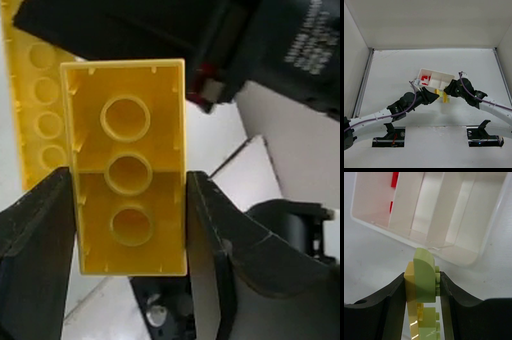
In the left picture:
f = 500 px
(1) Length of the yellow brick at pixel (127, 148) (longest side)? Report lengths in cm.
Solution: 6.2 centimetres
(2) In this picture, how far from the camera is the yellow brick at pixel (127, 148)? Report lengths in cm.
Solution: 13.8 centimetres
(3) will need to grip the yellow brick at pixel (127, 148), how wide is it
Report lengths in cm.
Solution: 3.1 centimetres
